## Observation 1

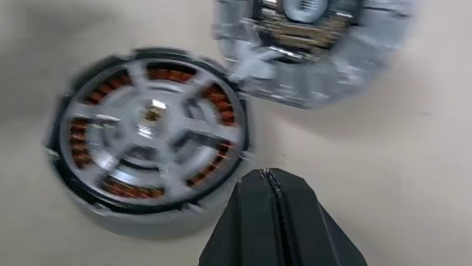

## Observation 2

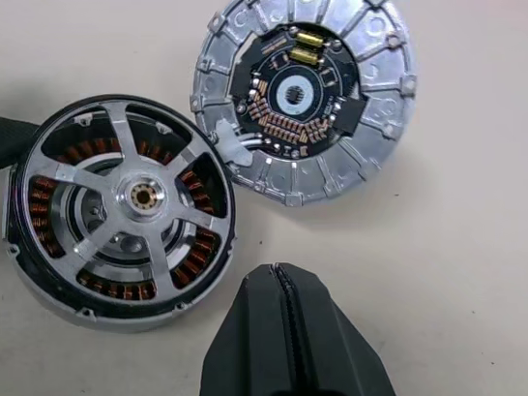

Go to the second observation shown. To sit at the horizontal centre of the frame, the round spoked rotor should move right.
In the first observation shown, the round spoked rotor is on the left.
